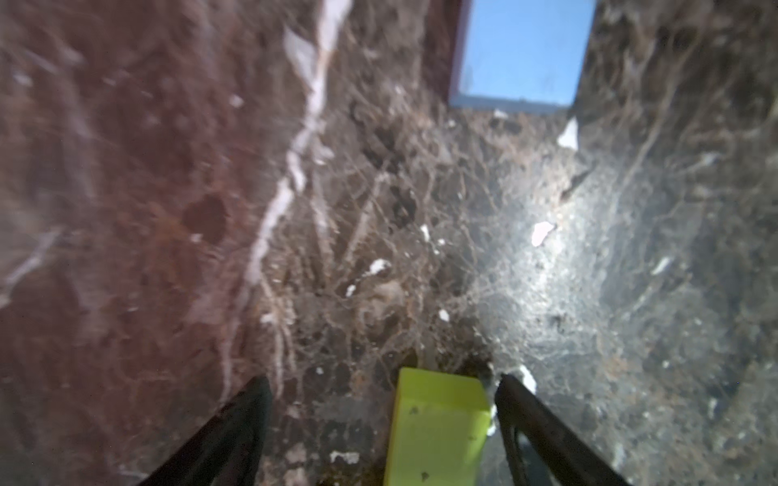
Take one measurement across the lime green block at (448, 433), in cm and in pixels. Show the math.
Physical size ≈ 3.0 cm
Edge pixels: (392, 426), (485, 439)
Size in pixels = √((485 - 392)² + (439 - 426)²) = 94 px
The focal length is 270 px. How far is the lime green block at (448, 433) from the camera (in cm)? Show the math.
Depth = focal length · physical size / size in pixels = 270 · 3.0 / 94 = 8.6 cm
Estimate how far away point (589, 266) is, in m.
0.089
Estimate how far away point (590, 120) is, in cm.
8.0
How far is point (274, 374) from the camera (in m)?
0.107
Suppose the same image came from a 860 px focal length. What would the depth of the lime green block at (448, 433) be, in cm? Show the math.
Depth = focal length · physical size / size in pixels = 860 · 3.0 / 94 = 27.4 cm
